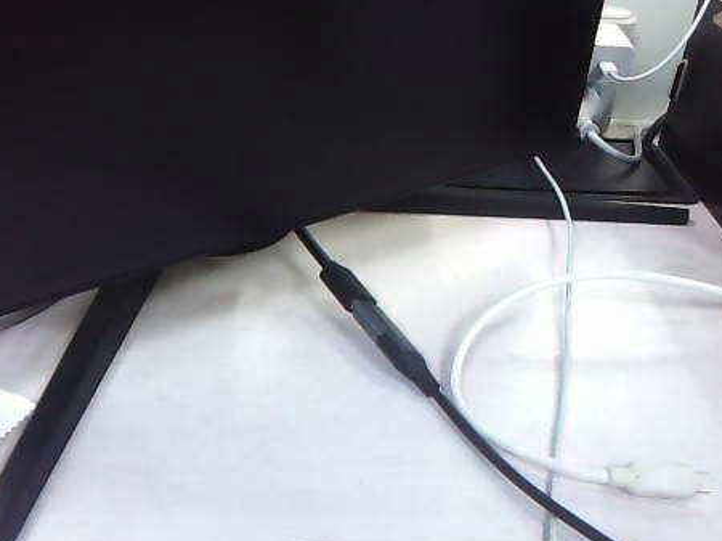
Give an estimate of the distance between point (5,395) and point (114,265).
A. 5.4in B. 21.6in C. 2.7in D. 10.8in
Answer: C
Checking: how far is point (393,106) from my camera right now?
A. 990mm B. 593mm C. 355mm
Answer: C
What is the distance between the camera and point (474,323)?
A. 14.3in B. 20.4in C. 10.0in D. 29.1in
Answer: A
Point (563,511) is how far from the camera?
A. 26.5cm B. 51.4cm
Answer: A
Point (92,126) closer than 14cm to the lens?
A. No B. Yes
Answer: A
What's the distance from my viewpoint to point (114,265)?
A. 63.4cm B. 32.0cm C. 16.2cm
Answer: B
